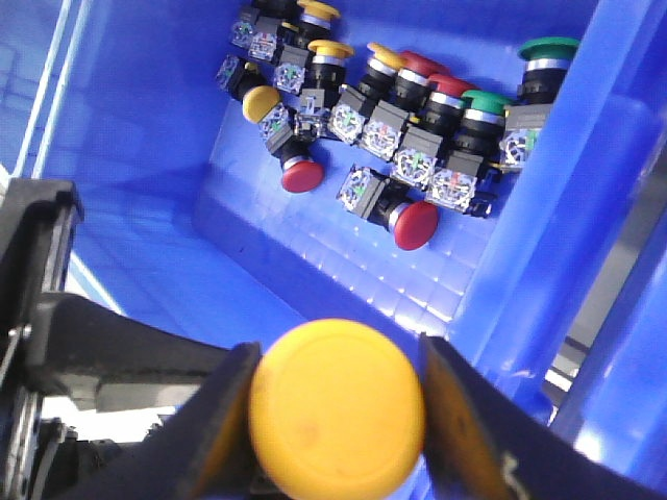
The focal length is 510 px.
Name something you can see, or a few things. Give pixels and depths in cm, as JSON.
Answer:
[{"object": "yellow button", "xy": [336, 400], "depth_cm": 10.1}]

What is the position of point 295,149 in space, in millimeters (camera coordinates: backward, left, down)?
(-442, 37, -78)

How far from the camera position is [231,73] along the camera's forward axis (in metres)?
0.50

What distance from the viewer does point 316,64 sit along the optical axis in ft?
1.36

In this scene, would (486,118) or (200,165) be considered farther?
(200,165)

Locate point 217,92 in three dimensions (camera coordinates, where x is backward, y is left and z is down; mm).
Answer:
(-538, 126, -154)

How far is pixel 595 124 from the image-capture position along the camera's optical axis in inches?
6.88

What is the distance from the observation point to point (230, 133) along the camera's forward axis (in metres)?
0.54

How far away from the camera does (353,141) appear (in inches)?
15.61

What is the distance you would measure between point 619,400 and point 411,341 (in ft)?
0.75

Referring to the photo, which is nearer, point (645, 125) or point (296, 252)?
point (645, 125)

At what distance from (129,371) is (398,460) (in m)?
0.07

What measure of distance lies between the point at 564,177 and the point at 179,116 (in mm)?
430

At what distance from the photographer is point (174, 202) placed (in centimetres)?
54.7

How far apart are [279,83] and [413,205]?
0.18 meters

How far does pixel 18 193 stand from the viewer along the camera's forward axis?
0.16 m

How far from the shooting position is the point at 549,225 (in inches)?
6.97

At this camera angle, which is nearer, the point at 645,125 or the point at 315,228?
the point at 645,125
